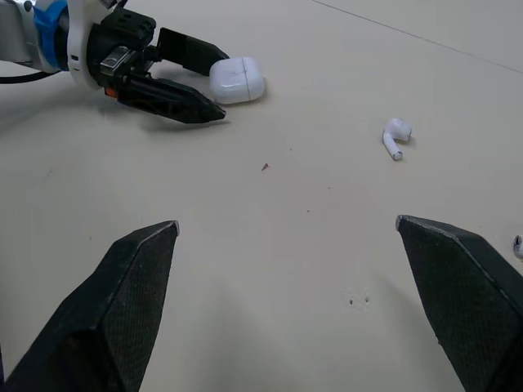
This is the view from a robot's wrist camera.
Range to the white rounded plastic earbud case at (237, 77)? Report lengths in m. 0.241
I'm about to grab the white rounded plastic earbud case at (237, 77). How wide is it? Report lengths in m. 0.040
